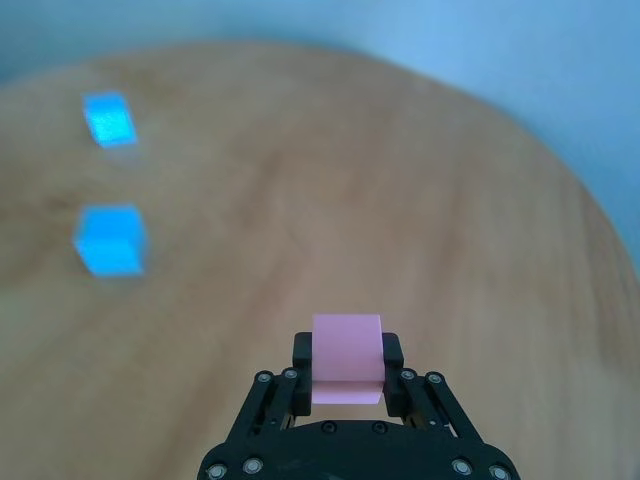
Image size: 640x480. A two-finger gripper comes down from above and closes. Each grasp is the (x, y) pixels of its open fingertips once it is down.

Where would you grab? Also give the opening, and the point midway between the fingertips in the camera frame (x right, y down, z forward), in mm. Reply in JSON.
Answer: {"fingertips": [[82, 132], [144, 124]], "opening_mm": 51, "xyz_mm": [-184, -102, 350]}

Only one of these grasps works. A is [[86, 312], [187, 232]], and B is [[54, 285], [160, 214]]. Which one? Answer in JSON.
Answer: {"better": "B", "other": "slips"}

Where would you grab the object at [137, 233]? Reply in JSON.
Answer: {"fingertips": [[74, 252], [160, 247]]}

